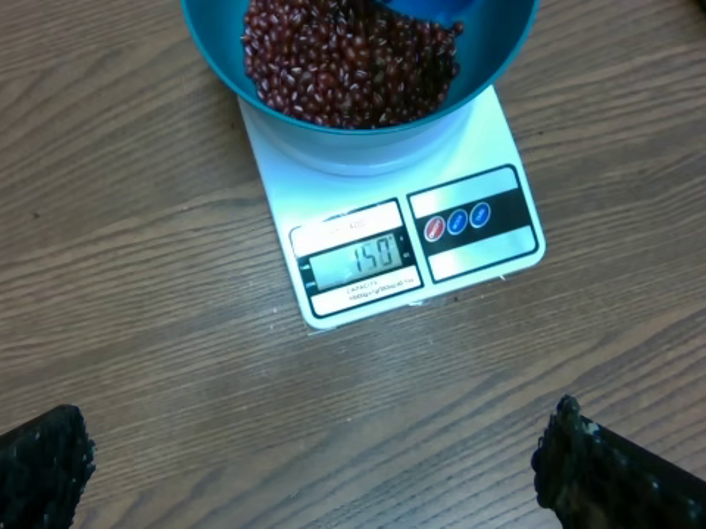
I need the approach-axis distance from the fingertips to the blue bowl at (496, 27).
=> 20.2 cm.
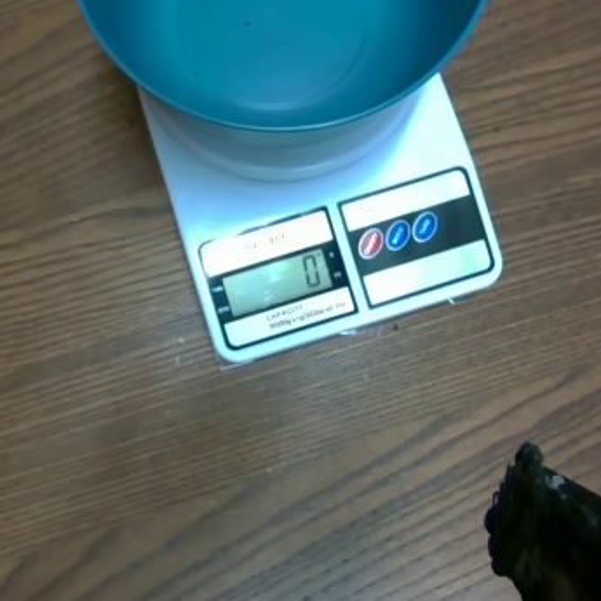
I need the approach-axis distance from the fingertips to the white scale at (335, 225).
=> 19.7 cm.
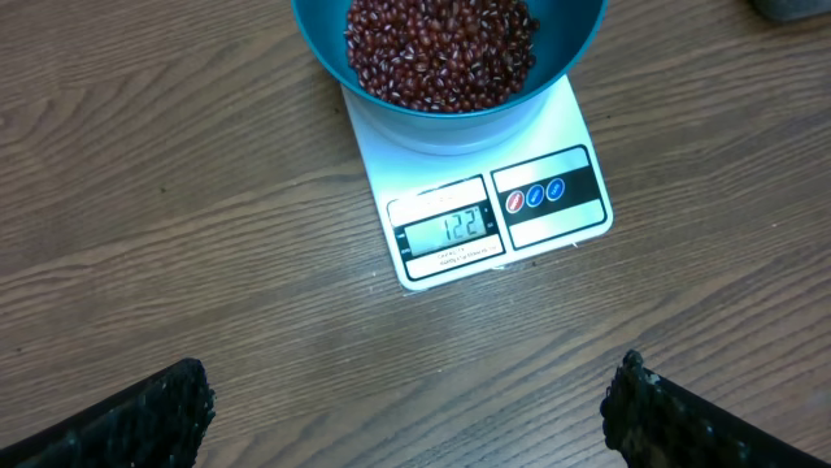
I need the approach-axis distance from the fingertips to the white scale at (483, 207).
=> 19.2 cm.
